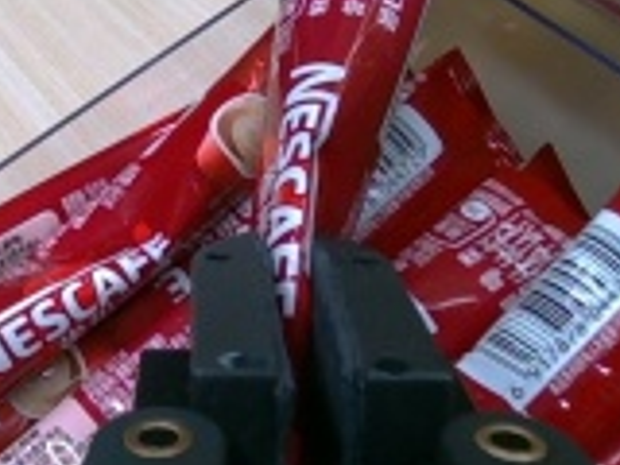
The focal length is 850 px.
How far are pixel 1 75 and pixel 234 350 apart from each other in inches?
8.20

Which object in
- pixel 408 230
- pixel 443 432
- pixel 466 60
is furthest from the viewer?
pixel 466 60

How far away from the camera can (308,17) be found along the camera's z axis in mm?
122

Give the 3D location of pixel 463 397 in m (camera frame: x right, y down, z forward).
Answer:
(0.013, 0.015, 0.077)

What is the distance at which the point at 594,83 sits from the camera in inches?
5.89

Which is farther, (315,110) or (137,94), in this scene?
(137,94)

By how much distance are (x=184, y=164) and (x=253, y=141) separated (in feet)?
0.04

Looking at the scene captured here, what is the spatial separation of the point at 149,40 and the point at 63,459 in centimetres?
17.1

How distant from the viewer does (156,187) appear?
0.464ft

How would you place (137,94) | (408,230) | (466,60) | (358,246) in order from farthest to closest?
(137,94) > (466,60) > (408,230) > (358,246)

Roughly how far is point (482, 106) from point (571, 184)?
22 mm

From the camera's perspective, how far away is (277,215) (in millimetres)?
108

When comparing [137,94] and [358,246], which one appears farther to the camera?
[137,94]

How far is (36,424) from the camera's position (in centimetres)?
13.1

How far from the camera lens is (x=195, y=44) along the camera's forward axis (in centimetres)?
26.4

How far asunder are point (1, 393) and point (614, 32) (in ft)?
0.37

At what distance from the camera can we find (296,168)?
0.361 ft

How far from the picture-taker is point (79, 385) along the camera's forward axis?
0.13 m

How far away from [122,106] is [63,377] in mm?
129

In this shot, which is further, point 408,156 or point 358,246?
point 408,156

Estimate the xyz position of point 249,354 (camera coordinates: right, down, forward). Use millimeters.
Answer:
(-6, 11, 77)

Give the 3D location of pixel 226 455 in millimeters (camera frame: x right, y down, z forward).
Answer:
(-7, 18, 68)

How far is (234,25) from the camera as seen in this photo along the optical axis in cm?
26.9
